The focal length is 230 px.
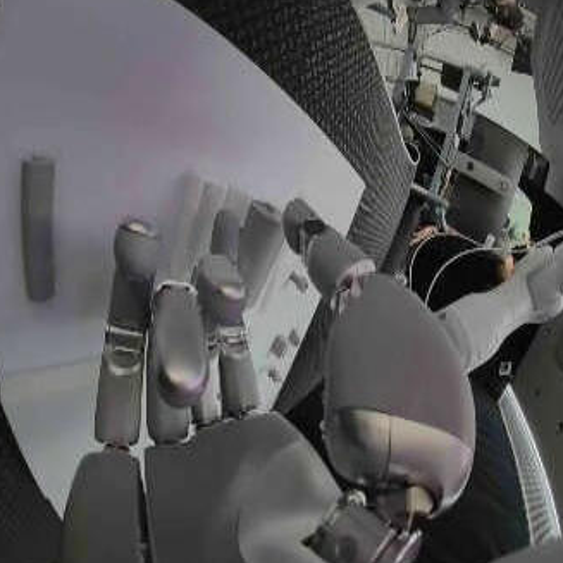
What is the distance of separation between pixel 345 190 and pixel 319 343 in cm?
30.8

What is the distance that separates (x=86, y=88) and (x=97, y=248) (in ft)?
0.207

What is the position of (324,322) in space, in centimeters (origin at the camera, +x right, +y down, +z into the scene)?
(8.8, 6.7, 46.1)

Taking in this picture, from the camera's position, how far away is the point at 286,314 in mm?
292

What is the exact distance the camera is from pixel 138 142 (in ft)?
0.294

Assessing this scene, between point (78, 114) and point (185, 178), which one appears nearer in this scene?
point (78, 114)

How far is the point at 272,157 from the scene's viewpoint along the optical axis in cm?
16.3

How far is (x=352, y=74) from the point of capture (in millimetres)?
194

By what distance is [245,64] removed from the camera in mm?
114

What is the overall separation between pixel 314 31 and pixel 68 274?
0.688 ft

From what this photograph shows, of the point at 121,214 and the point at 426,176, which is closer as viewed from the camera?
the point at 121,214

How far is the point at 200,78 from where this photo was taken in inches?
3.88

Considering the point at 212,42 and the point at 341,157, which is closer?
the point at 212,42

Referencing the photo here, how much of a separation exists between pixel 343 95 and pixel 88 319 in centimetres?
26.0

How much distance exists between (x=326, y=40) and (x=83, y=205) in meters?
0.198

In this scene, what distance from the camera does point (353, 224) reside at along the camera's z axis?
35.8 cm

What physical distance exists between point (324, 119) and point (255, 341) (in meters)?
0.201

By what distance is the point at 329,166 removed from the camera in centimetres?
22.6

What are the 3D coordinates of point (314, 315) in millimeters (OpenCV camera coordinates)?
(56, 47, 393)

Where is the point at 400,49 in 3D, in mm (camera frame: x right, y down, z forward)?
(696, -1040, 961)

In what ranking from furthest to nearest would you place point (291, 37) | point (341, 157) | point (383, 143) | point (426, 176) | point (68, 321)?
point (426, 176) > point (383, 143) > point (341, 157) > point (291, 37) > point (68, 321)

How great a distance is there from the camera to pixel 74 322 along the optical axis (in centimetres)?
9.6

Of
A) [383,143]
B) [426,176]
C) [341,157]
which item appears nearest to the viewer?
[341,157]
